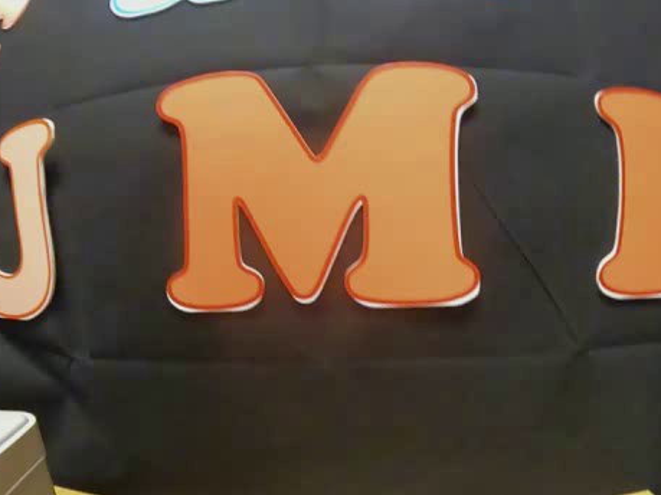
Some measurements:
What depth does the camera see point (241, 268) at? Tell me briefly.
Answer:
About 20.8 inches from the camera.
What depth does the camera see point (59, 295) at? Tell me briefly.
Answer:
About 21.8 inches from the camera.
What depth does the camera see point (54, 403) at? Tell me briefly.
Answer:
About 22.8 inches from the camera.
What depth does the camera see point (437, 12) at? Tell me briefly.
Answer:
About 20.5 inches from the camera.
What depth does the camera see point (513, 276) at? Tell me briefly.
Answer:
About 20.5 inches from the camera.
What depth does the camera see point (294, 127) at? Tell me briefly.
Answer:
About 20.2 inches from the camera.
